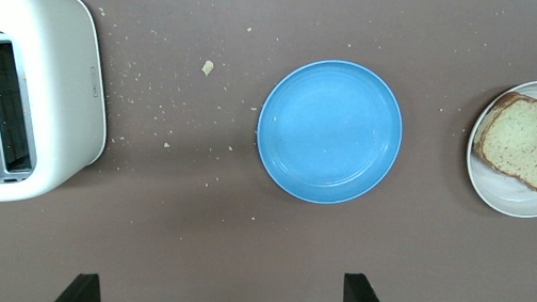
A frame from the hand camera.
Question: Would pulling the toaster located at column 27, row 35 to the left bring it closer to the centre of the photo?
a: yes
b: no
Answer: b

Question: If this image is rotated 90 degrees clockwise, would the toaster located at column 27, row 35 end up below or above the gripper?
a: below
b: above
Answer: b

